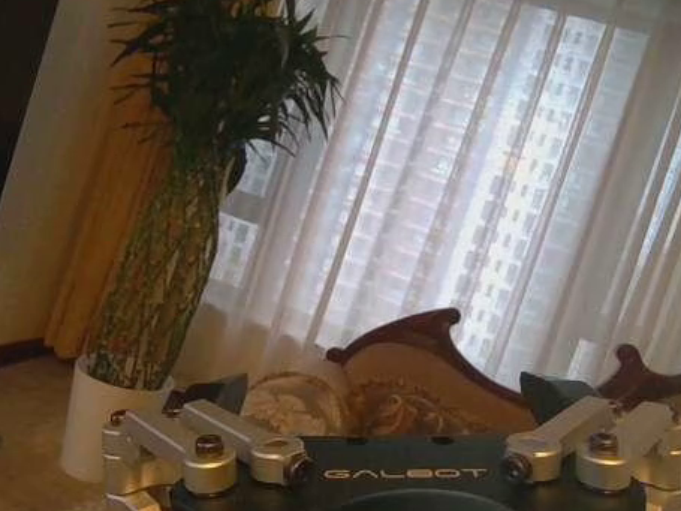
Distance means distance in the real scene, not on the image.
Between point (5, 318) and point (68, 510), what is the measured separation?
3.388 ft

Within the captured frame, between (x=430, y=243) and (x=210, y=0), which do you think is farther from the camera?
(x=430, y=243)

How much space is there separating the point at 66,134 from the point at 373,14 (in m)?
1.361

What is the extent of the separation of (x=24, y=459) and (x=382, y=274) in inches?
56.74

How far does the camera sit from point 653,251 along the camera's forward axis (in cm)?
230.4

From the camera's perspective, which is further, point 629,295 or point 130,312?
point 629,295

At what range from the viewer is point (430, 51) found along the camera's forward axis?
8.060 ft

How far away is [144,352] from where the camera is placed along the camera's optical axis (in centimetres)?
187.0

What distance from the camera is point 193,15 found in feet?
5.830

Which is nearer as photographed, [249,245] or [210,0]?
[210,0]

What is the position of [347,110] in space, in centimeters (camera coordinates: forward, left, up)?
(253.3, -3.1, 62.6)

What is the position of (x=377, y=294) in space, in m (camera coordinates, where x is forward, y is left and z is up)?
(2.504, -0.157, -0.164)

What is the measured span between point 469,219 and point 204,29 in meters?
1.267

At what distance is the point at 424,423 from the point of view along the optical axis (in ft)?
5.324

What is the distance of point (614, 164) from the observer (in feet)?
7.632

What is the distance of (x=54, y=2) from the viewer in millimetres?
1799

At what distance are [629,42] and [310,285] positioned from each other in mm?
1636

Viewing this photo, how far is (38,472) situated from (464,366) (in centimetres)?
136.2

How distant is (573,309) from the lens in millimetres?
2357

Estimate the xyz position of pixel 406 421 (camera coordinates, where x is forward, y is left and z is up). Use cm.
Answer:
(161.5, -18.0, -45.4)

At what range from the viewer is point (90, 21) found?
2.265 m
